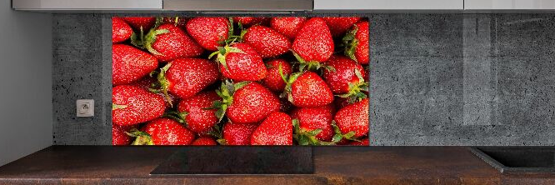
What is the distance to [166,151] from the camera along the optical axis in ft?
7.43

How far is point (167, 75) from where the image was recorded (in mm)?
2320

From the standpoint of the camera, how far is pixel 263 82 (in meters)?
2.31

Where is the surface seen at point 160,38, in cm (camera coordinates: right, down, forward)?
(-44, -20, 231)

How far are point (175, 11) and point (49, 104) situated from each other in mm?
706

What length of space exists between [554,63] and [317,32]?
2.98ft

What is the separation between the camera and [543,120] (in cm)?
227

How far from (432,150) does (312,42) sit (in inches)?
23.3

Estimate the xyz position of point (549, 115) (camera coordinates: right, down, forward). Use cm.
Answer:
(103, 9, 226)

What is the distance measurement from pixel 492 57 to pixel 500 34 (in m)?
0.09

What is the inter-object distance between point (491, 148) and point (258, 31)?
97 cm

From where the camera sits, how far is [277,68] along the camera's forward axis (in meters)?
2.29

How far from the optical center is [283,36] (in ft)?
7.52

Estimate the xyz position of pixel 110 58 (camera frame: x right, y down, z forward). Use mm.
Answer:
(-630, -128, 2351)

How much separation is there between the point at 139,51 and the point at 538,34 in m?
1.50

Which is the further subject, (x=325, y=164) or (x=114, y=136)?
(x=114, y=136)

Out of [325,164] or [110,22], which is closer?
[325,164]

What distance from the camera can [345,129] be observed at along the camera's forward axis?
2303mm

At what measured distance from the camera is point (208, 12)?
2.07 metres

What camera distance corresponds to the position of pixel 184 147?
2326mm

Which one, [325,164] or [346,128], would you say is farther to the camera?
[346,128]
